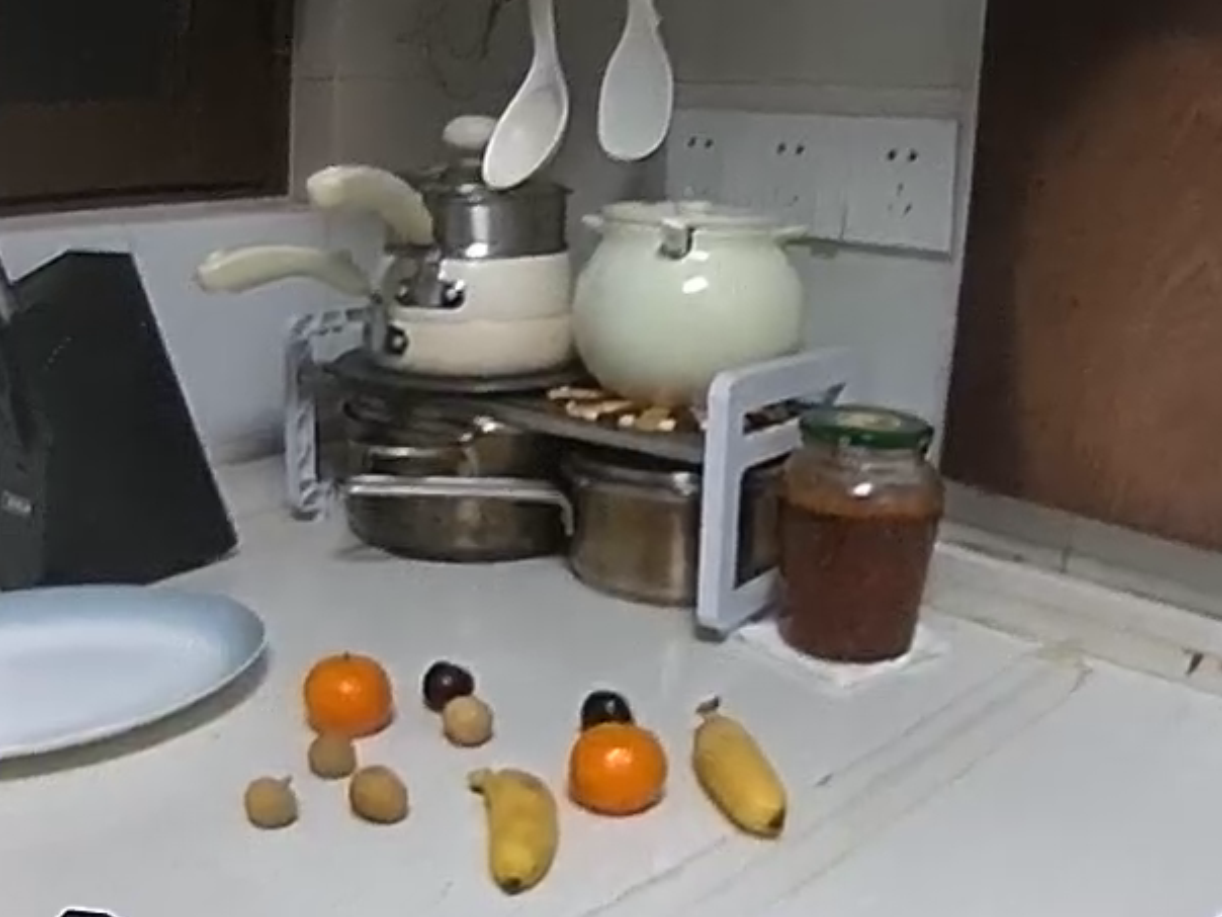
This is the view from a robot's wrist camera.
Comparing the wooden cutting board with the black knife block, the nearer to the camera is the wooden cutting board.
To fit around the jar at (856, 480), the fingers should spread 0.09 meters.
The distance separating the jar at (856, 480) and the wooden cutting board at (1182, 124) is roughly 0.29 meters.
From where the picture was taken, the jar at (856, 480) is about 0.73 meters away.
Measured end to end, the jar at (856, 480) is approximately 0.15 meters.
